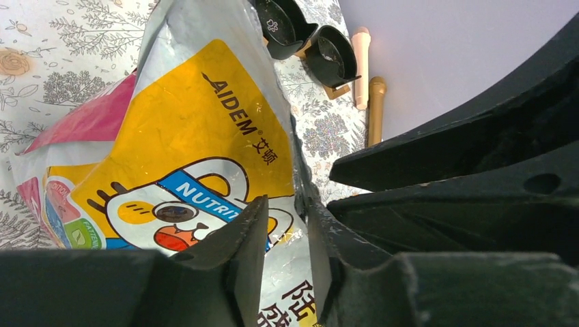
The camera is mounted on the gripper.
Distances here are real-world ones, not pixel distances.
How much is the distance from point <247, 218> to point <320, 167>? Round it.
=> 47 cm
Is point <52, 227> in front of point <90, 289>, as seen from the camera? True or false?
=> false
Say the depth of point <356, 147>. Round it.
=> 68 cm
